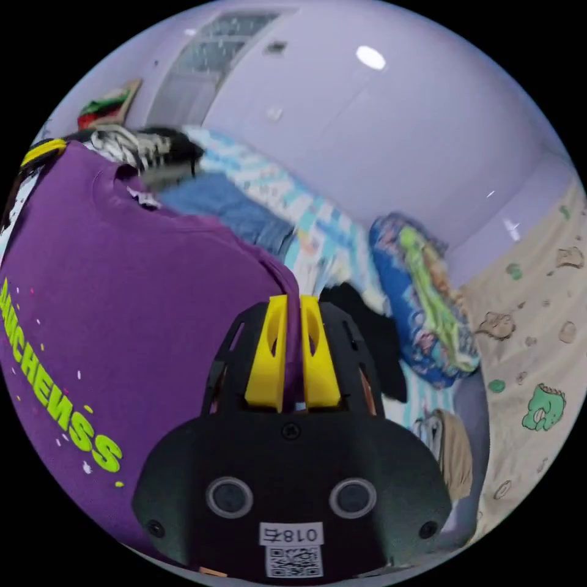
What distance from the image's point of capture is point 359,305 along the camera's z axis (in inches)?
15.03

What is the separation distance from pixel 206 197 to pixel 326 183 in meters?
0.892

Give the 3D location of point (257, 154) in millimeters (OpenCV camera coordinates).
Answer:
(-252, -953, 881)

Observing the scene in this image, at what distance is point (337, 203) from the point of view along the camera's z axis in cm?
101.7

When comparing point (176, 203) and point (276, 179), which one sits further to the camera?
point (276, 179)

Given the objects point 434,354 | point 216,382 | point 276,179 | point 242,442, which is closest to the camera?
point 242,442

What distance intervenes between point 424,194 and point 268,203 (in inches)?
39.60

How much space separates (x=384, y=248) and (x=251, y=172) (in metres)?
0.769

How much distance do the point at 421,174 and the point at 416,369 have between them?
1119 millimetres

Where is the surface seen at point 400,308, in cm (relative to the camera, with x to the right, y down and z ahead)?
(37.6, 3.3, 55.0)

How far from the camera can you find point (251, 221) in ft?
1.194

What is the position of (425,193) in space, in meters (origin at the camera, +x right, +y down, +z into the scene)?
(0.836, -0.682, 0.796)

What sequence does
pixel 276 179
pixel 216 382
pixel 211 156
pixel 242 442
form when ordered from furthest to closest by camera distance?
pixel 276 179
pixel 211 156
pixel 216 382
pixel 242 442

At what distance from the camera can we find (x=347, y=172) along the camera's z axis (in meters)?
0.872

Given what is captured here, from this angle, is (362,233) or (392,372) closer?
(392,372)

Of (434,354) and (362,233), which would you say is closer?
(434,354)

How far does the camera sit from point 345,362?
0.238 feet

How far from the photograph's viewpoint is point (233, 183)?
44.1 centimetres

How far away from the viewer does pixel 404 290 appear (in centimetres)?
58.8

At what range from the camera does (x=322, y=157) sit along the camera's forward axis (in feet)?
2.776

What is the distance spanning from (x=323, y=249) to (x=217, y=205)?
38.5cm

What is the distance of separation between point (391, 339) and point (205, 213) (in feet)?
1.661

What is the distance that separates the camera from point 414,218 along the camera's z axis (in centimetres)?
93.2
